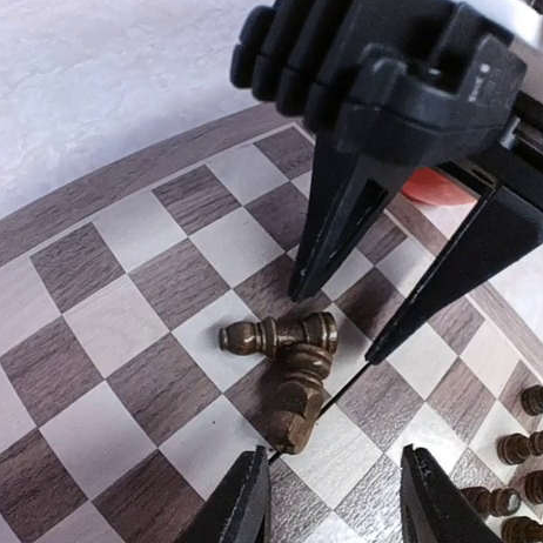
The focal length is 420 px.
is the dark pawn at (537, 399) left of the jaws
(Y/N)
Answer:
N
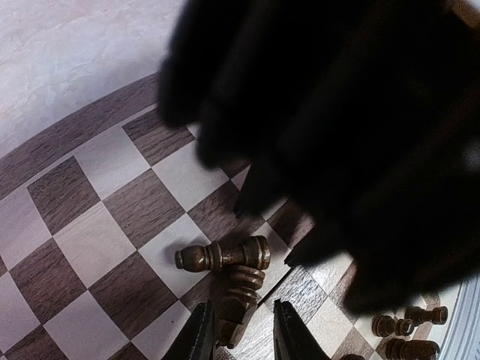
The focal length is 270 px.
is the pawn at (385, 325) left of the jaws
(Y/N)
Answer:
N
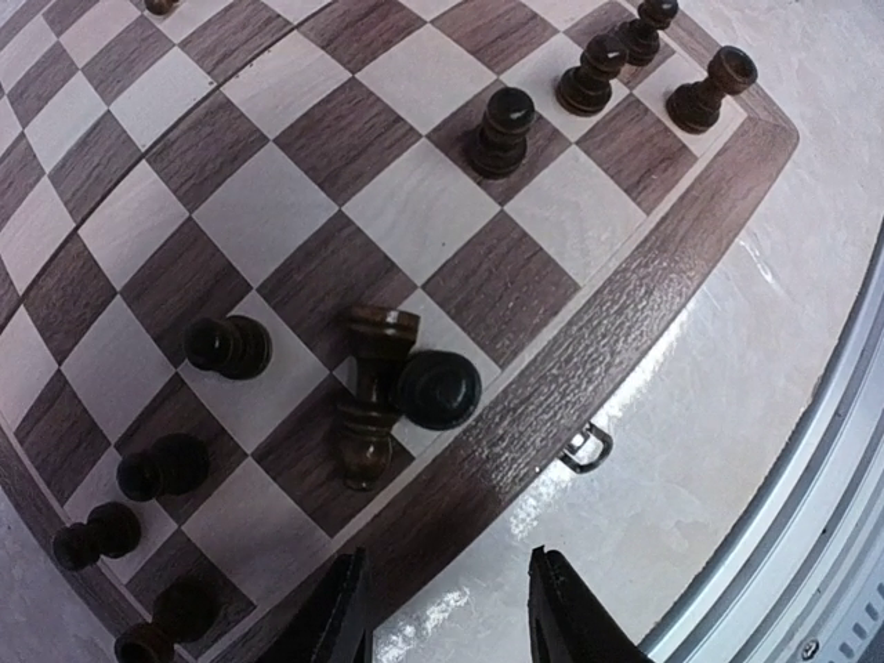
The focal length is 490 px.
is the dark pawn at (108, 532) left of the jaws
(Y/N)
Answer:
Y
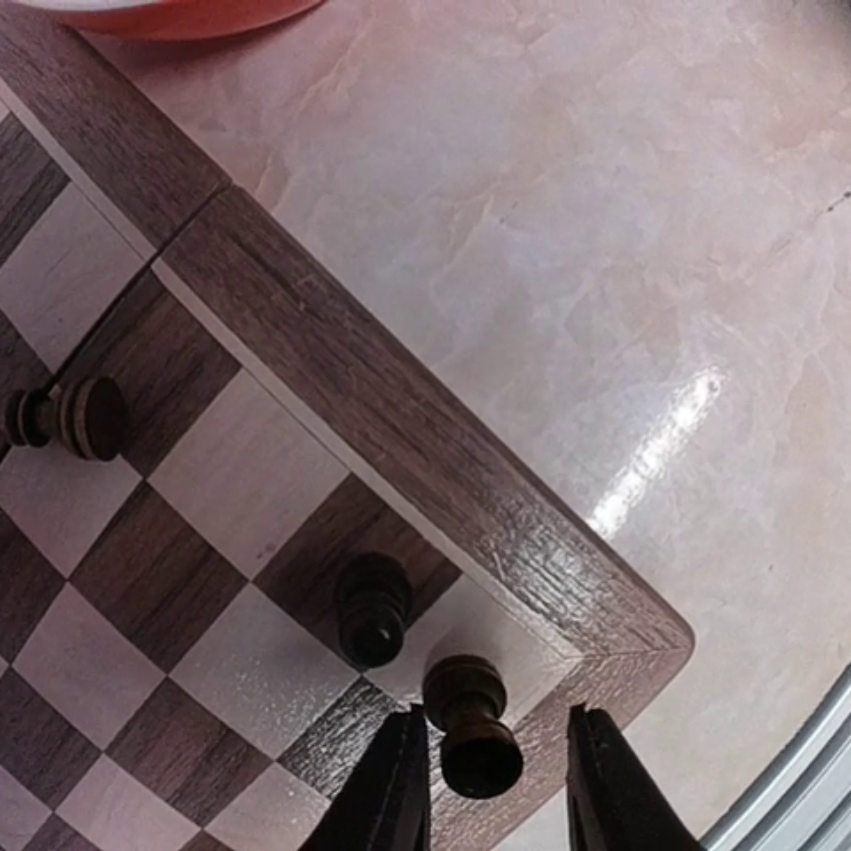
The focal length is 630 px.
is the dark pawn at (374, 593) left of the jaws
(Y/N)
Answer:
Y
